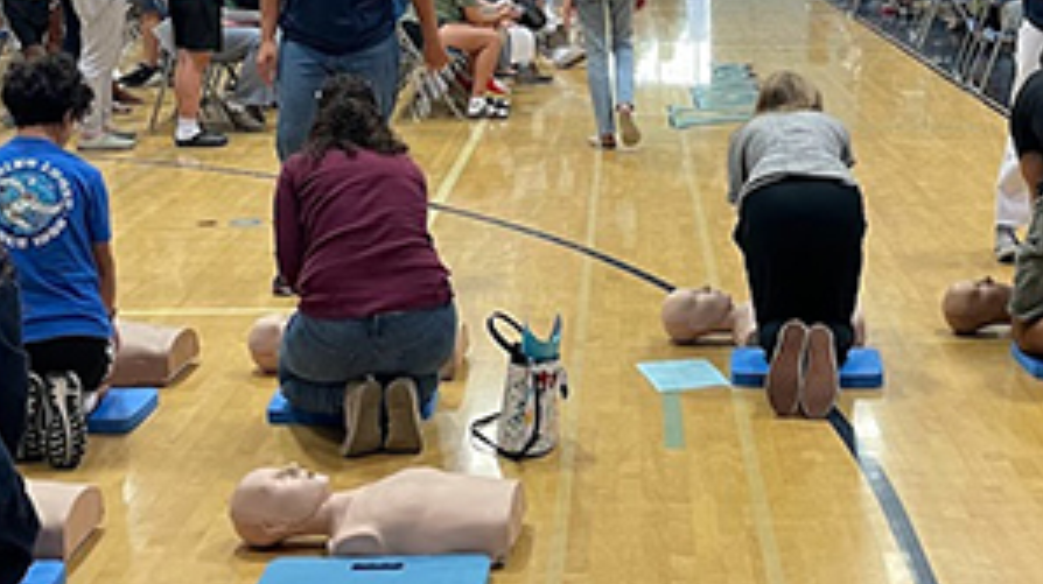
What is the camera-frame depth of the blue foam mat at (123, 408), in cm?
545.3
